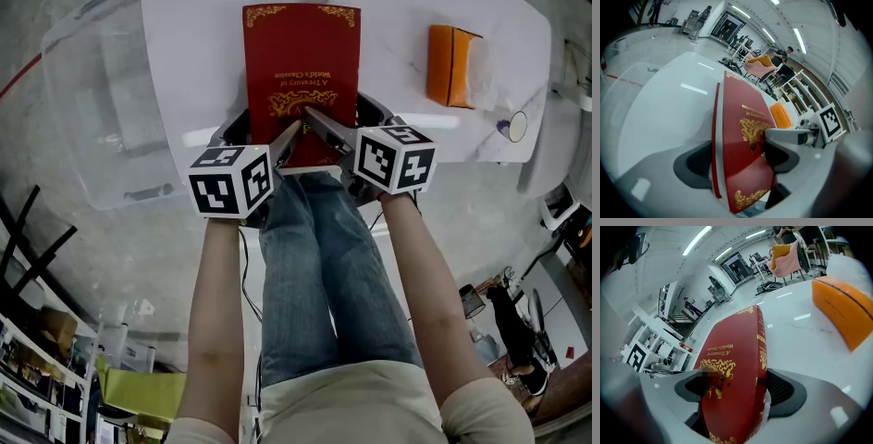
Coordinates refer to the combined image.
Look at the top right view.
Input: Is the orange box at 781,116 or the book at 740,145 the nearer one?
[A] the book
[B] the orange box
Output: A
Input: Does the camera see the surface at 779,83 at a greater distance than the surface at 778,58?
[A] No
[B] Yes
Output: B
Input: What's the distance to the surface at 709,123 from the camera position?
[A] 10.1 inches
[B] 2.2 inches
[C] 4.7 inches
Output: C
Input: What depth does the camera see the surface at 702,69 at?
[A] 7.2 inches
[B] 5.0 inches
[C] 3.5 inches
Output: A
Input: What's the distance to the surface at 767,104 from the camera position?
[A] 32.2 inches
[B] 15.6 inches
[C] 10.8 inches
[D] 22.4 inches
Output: B
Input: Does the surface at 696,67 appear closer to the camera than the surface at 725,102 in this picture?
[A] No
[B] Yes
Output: A
